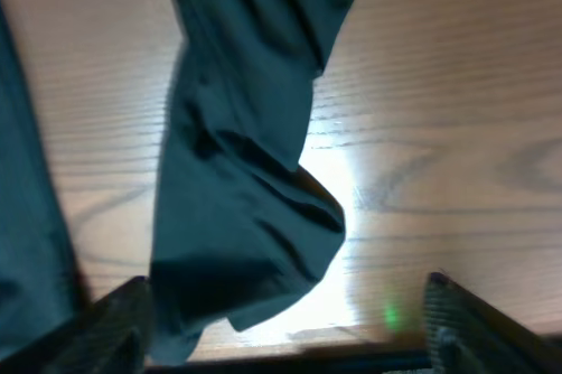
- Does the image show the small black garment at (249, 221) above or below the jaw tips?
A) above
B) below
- A
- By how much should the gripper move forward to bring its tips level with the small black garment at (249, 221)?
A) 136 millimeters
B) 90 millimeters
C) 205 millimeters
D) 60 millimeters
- A
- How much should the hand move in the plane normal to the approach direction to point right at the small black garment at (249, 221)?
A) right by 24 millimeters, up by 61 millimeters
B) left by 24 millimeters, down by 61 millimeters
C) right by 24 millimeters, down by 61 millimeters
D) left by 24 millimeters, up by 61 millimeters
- B
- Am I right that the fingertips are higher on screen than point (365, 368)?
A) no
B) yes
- B
